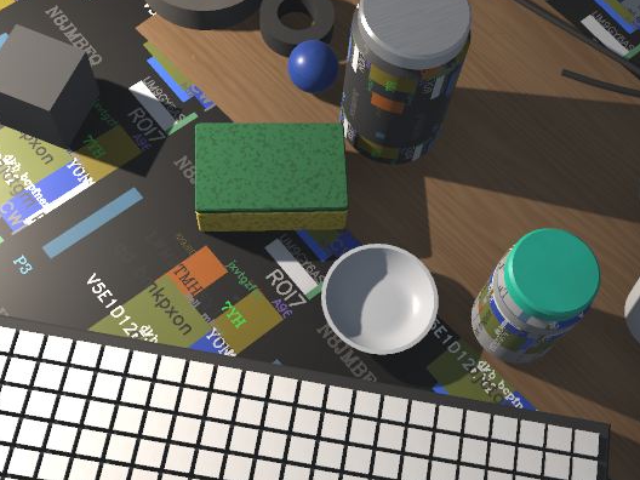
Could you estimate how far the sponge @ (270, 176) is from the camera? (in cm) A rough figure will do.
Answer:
62
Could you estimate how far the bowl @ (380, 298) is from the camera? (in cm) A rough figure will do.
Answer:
63
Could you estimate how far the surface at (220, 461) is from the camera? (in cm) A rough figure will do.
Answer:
56
